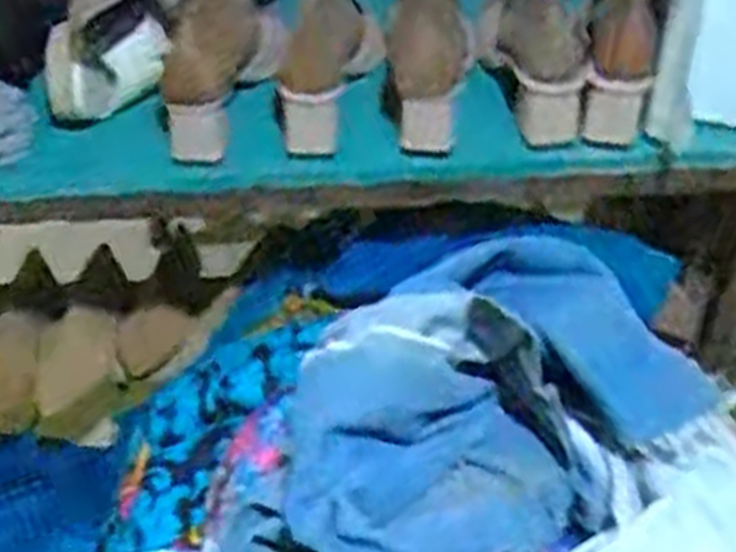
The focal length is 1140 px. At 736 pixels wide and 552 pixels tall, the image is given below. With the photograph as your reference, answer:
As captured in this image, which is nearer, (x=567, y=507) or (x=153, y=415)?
(x=567, y=507)

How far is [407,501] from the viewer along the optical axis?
1.990 ft

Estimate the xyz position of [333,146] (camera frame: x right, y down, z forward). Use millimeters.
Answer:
(-31, -112, 995)

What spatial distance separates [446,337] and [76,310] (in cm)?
86.6

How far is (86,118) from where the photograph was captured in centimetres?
101.0

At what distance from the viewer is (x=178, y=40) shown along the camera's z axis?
3.373 feet

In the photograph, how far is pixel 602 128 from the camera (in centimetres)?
98.4

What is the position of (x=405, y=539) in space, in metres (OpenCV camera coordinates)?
(0.019, 0.134, 0.581)

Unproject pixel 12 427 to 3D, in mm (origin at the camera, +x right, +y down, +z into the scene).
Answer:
(-468, 199, 1476)

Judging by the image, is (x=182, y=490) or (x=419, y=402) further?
(x=182, y=490)

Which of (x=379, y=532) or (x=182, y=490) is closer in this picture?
(x=379, y=532)

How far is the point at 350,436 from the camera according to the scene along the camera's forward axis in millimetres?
620

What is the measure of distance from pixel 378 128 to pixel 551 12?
18.4cm

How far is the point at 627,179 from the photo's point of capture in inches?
39.99

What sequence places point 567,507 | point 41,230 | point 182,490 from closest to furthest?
point 567,507, point 182,490, point 41,230

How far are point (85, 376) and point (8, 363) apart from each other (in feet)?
0.33

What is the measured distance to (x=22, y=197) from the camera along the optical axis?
1.00 metres

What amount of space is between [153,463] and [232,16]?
1.355ft

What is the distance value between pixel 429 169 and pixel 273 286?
26.7cm

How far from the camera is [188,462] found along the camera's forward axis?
0.93m

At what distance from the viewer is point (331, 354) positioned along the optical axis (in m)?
0.65

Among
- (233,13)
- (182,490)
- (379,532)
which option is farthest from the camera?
(233,13)

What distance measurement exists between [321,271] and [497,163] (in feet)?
0.73
